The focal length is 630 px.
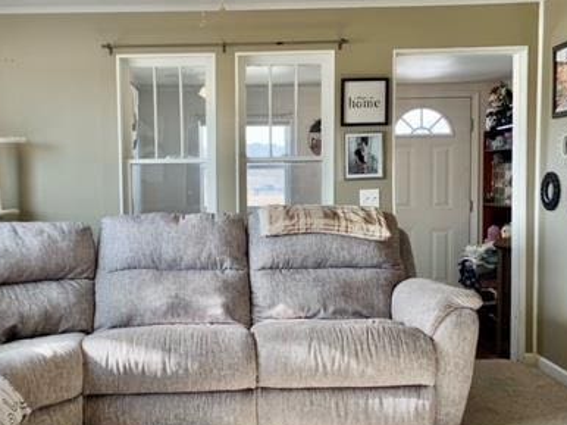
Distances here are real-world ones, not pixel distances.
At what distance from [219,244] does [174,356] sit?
844 millimetres

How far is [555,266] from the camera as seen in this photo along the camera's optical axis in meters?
4.05

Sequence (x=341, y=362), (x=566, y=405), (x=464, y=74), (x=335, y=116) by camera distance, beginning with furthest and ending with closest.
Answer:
(x=464, y=74) → (x=335, y=116) → (x=566, y=405) → (x=341, y=362)

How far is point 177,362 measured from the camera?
2.80 meters

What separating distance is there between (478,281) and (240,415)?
3.00m

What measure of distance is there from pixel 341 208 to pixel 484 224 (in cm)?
296

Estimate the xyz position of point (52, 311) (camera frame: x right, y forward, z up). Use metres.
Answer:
(-1.19, 3.12, -0.51)

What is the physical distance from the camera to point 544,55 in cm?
423

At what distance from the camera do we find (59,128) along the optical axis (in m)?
4.10

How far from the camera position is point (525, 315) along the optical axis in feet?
14.2

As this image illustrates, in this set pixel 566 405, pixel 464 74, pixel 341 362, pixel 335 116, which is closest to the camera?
pixel 341 362

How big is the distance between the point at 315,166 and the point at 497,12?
1509 millimetres

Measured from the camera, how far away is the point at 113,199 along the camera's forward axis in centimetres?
417

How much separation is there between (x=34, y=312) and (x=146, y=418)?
0.82 m

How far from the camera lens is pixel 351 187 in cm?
431

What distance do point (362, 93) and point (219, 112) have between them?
0.95 meters

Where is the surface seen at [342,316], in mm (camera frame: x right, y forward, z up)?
(310, 3375, -555)

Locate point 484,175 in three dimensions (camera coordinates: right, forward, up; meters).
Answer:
(1.89, 6.25, 0.34)

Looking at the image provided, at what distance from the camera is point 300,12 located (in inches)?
165

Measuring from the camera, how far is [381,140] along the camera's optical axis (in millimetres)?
4296

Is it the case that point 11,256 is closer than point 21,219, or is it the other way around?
point 11,256

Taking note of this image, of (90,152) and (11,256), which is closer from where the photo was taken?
(11,256)

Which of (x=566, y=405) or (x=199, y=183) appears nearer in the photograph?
(x=566, y=405)
